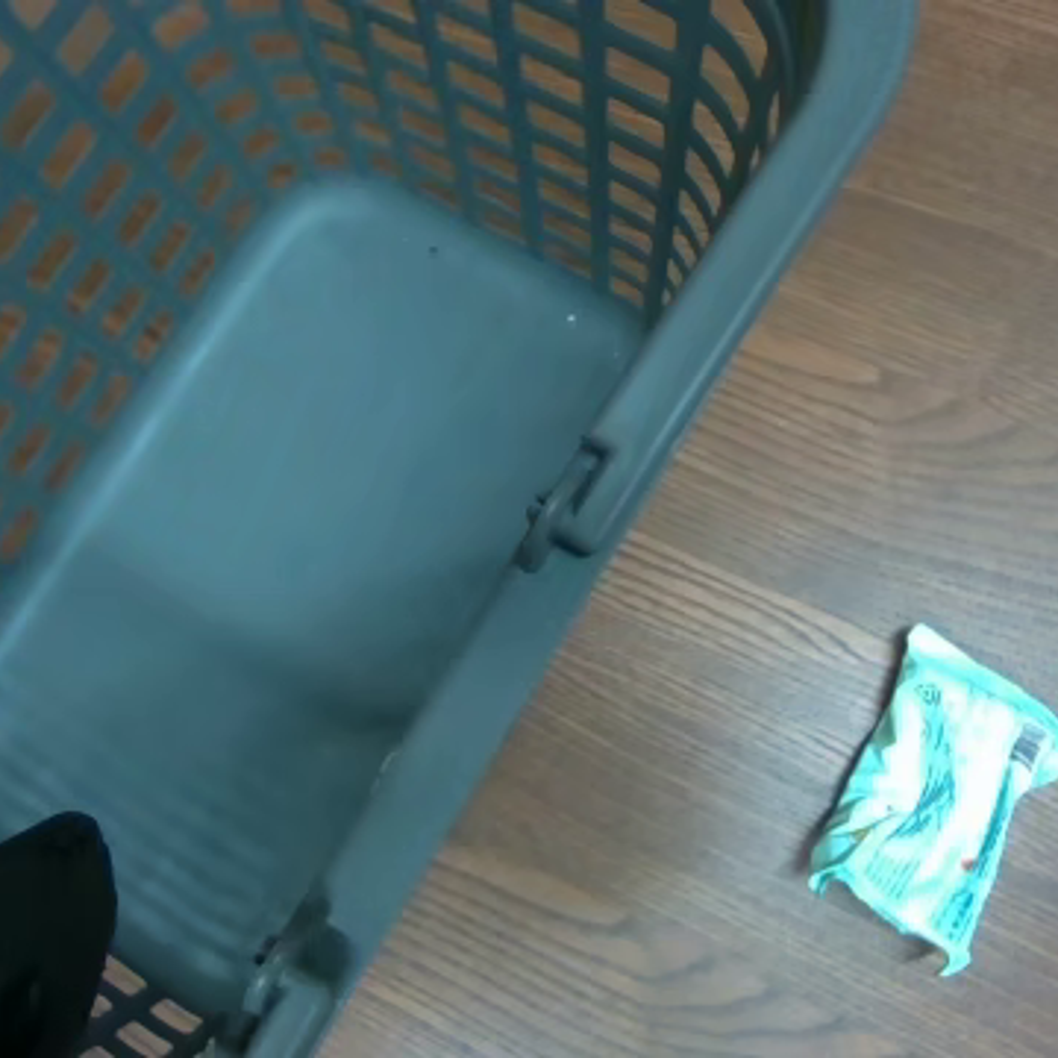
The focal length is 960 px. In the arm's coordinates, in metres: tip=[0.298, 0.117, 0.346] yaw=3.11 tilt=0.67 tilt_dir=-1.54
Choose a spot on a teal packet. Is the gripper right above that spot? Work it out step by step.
Teal packet: at (965, 745)
Spot straight below the gripper: (632, 769)
Gap right in the picture ≈ 0.142 m
Gap up in the picture ≈ 0.011 m
Picture right, in the arm's axes = (cos(yaw), sin(yaw)) = (cos(3.11), sin(3.11)) = (-1.000, 0.032)
Picture up, in the arm's axes = (-sin(yaw), cos(yaw)) = (-0.032, -1.000)
Move = gap right · picture right + gap up · picture up = 0.142 · (-1.000, 0.032) + 0.011 · (-0.032, -1.000) = (-0.142, -0.006) m
Goal = tip + move = (0.298, 0.117) + (-0.142, -0.006) = (0.156, 0.111) m
Distance to move = √((-0.142)² + (-0.006)²) = 0.142 m
Lined up (within 0.02 m)? 0.142 ≥ 0.02, so no
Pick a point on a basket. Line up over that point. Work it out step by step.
Basket: at (201, 312)
Spot straight below the gripper: (632, 769)
Gap right in the picture ≈ -0.211 m
Gap up in the picture ≈ 0.216 m
Picture right, in the arm's axes = (cos(yaw), sin(yaw)) = (cos(3.11), sin(3.11)) = (-1.000, 0.032)
Picture up, in the arm's axes = (-sin(yaw), cos(yaw)) = (-0.032, -1.000)
Move = gap right · picture right + gap up · picture up = -0.211 · (-1.000, 0.032) + 0.216 · (-0.032, -1.000) = (0.204, -0.223) m
Goal = tip + move = (0.298, 0.117) + (0.204, -0.223) = (0.502, -0.106) m
Distance to move = √(0.204² + (-0.223)²) = 0.302 m
Lined up before the move (within 0.02 m)? 0.302 ≥ 0.02, so no
